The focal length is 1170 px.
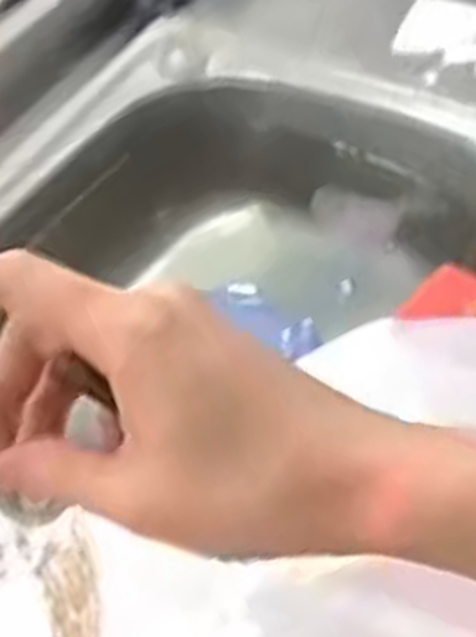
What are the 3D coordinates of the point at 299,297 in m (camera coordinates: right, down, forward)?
(0.042, -0.015, 0.848)

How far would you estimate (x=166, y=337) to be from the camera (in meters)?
0.338

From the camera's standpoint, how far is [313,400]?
0.342 metres

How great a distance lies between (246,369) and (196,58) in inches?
22.13

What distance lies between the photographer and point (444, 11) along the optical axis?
0.905m

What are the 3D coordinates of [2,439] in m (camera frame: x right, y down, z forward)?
(-0.077, 0.040, 0.380)

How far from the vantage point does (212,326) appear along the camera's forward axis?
34.6cm

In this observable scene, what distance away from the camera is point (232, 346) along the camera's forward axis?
1.117ft

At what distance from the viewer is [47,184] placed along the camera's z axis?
2.553ft

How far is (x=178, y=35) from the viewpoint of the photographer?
86.2 cm

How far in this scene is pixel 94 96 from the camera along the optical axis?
828 millimetres

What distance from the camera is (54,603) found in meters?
0.395

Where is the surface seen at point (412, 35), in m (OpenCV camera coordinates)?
(0.127, -0.209, 0.888)
